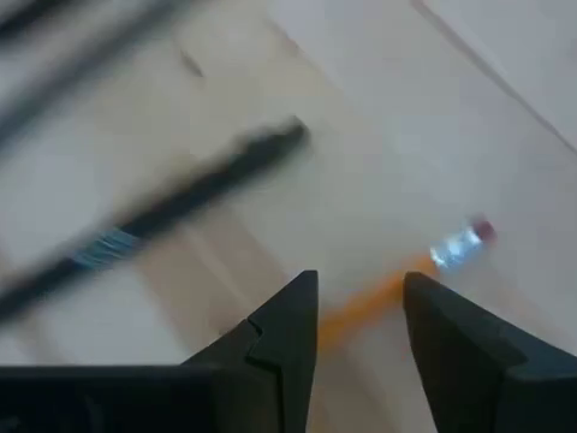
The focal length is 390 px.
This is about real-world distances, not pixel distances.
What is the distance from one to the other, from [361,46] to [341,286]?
3.23 inches

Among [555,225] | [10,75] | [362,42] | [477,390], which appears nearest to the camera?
[477,390]

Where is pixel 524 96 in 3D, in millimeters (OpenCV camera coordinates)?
(76, -39, 119)

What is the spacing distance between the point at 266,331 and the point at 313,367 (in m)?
0.029

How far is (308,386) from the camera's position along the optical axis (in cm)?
8.8

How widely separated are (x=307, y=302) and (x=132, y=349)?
0.072 m

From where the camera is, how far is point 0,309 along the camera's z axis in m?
0.133

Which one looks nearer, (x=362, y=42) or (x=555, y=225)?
(x=555, y=225)

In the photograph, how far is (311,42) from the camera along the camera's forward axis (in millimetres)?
137

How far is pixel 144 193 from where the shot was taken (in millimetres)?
138

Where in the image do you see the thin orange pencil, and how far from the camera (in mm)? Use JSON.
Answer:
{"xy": [375, 300], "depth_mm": 113}

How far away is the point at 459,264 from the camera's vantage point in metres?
0.112

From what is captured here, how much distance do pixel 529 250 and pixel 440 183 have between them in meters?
0.033

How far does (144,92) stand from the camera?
0.478 feet

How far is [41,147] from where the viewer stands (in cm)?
14.9

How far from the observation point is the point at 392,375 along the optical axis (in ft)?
0.363

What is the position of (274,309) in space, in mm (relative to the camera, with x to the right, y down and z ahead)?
(-3, 19, 80)

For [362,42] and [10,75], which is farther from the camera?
[10,75]
